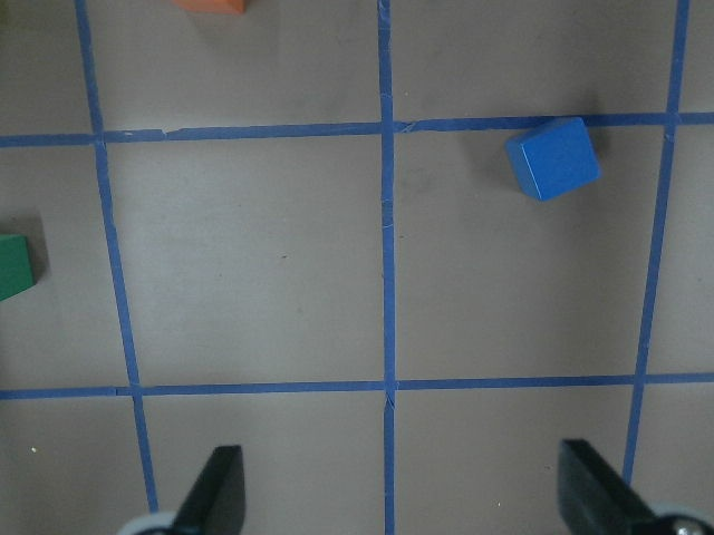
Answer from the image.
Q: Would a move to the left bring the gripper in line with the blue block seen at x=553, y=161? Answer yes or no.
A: No
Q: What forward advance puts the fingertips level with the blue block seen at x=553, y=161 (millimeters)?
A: 246 mm from the fingertips.
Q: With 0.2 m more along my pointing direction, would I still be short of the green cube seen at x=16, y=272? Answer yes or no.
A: Yes
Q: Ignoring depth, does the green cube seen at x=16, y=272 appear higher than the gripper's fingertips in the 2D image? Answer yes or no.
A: Yes.
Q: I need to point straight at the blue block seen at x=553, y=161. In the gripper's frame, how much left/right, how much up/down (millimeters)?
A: Shift 134 mm right and 112 mm up.
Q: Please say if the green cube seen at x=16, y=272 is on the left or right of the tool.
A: That's left.
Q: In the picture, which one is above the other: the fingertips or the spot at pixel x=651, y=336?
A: In the picture, the spot at pixel x=651, y=336 is above the fingertips.
